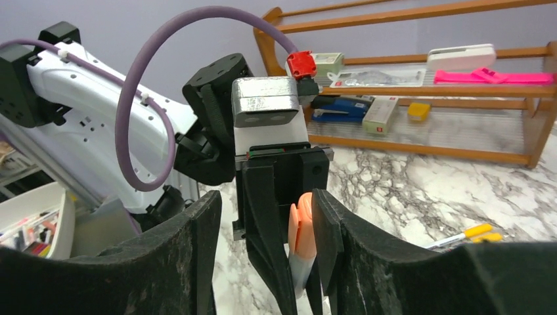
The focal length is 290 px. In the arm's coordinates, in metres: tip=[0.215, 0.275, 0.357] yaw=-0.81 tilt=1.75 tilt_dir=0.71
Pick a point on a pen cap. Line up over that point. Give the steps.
Pen cap: pixel (303, 226)
Spot straight below the gripper: (293, 255)
Offset right in the picture ≈ 0.013 m
Offset up in the picture ≈ -0.004 m
Picture right, in the arm's axes = (cos(yaw), sin(yaw)) = (cos(-0.81), sin(-0.81)) = (0.689, -0.724)
Picture up, in the arm's axes = (-sin(yaw), cos(yaw)) = (0.724, 0.689)
Move = offset right · picture right + offset up · picture up = 0.013 · (0.689, -0.724) + (-0.004) · (0.724, 0.689) = (0.006, -0.012) m
Goal = tip + move = (0.215, 0.275) + (0.006, -0.012) = (0.221, 0.263) m
Distance to move = √(0.006² + (-0.012)²) = 0.013 m
Already lined up (within 0.02 m)? 0.013 < 0.02, so yes
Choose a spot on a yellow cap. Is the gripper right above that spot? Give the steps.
Yellow cap: pixel (477, 230)
Spot straight below the gripper: (293, 255)
Offset right in the picture ≈ 0.239 m
Offset up in the picture ≈ 0.159 m
Picture right, in the arm's axes = (cos(yaw), sin(yaw)) = (cos(-0.81), sin(-0.81)) = (0.689, -0.724)
Picture up, in the arm's axes = (-sin(yaw), cos(yaw)) = (0.724, 0.689)
Move = offset right · picture right + offset up · picture up = 0.239 · (0.689, -0.724) + 0.159 · (0.724, 0.689) = (0.280, -0.063) m
Goal = tip + move = (0.215, 0.275) + (0.280, -0.063) = (0.495, 0.212) m
Distance to move = √(0.280² + (-0.063)²) = 0.287 m
Lined up (within 0.02 m)? 0.287 ≥ 0.02, so no
